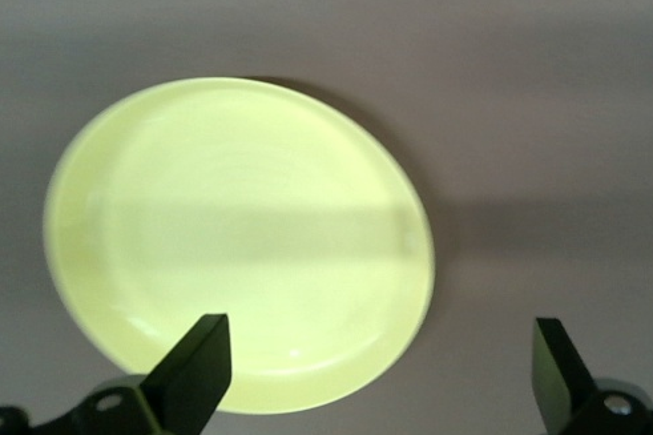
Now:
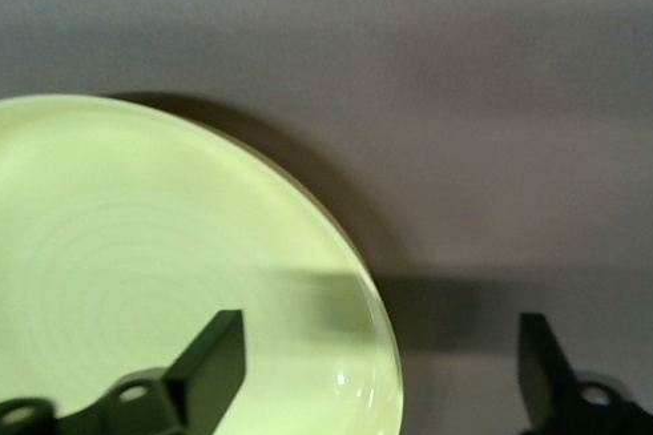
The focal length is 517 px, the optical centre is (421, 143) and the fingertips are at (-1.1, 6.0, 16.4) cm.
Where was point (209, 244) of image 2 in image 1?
[300, 182]
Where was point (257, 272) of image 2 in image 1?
[333, 202]
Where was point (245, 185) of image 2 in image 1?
[330, 140]
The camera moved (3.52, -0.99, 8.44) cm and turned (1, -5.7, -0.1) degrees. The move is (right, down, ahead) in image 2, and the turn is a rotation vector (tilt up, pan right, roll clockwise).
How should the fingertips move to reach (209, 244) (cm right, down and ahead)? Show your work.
In image 1: (300, 182)
Lens distortion: small
Corrected for the turn = (300, 182) rotated by (-1, 5.7, 0.1) degrees = (353, 190)
Parallax in x = 353 - 209 = 144 px
Pixels from centre = 353 - 421 = -68 px
Depth = (focal length * move right - pixels from centre * move ahead) / parallax = (517 * 3.52 - (-68) * 8.44) / 144 = (1819.84 - (-573.92)) / 144 = 2393.76 / 144 = 16.6 cm
Right of the camera = (x - centre x) * depth / focal length = (209 - 421) * 16.6 / 517 = -6.8 cm
Down from the camera = (y - centre y) * depth / focal length = (244 - 143) * 16.6 / 517 = 3.2 cm
Offset = (right, down, depth) - fingertips = (-6.8, 3.2, 16.6) - (-1.1, 6.0, 16.4) = (-5.7, -2.8, 0.2) cm
Would closing now pinch that exact spot? no
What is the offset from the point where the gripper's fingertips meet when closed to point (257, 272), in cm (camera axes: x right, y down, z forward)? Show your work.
In image 1: (333, 202)
Lens distortion: small
Corrected for the turn = (333, 202) rotated by (-1, 5.7, 0.1) degrees = (385, 210)
Parallax in x = 385 - 257 = 128 px
Pixels from centre = 385 - 421 = -36 px
Depth = (focal length * move right - pixels from centre * move ahead) / parallax = (517 * 3.52 - (-36) * 8.44) / 128 = (1819.84 - (-303.84)) / 128 = 2123.68 / 128 = 16.6 cm
Right of the camera = (x - centre x) * depth / focal length = (257 - 421) * 16.6 / 517 = -5.3 cm
Down from the camera = (y - centre y) * depth / focal length = (272 - 143) * 16.6 / 517 = 4.1 cm
Offset = (right, down, depth) - fingertips = (-5.3, 4.1, 16.6) - (-1.1, 6.0, 16.4) = (-4.2, -1.9, 0.2) cm
Would closing now pinch that exact spot? no
